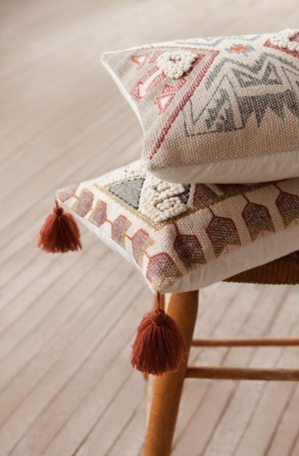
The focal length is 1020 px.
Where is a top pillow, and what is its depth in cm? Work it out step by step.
Location: (215, 106)
Edges: (118, 85), (298, 121)
Apparent span = √((298 − 118)² + (121 − 85)²) = 184 px
Real span ≈ 27.8 cm
Distance = focal length × real span ÷ apparent span = 1020 × 27.8 ÷ 184 = 154.1 cm
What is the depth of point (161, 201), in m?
1.63
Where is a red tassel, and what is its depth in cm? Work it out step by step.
Location: (158, 343)
Edges: (155, 374), (159, 293)
Apparent span = √((159 − 155)² + (374 − 293)²) = 81 px
Real span ≈ 12.5 cm
Distance = focal length × real span ÷ apparent span = 1020 × 12.5 ÷ 81 = 157.4 cm
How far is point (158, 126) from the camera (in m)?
1.53
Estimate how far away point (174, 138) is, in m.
1.52
